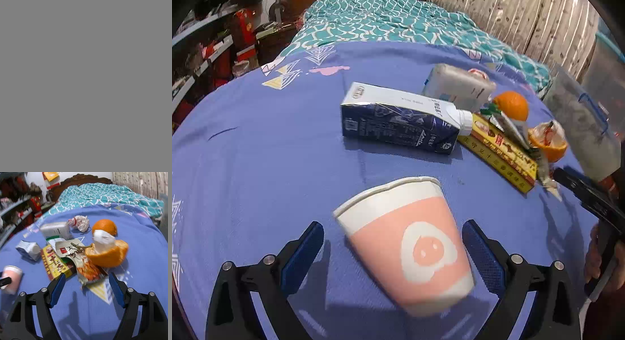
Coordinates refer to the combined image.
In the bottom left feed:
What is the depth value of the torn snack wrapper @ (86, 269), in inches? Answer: 6.1 inches
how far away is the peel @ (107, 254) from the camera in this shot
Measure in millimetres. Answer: 123 millimetres
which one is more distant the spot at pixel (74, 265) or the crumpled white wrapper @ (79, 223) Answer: The crumpled white wrapper @ (79, 223)
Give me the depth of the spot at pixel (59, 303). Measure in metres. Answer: 0.134 metres
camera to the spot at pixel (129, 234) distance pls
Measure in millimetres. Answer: 224 millimetres
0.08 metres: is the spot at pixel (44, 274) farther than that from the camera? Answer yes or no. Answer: Yes
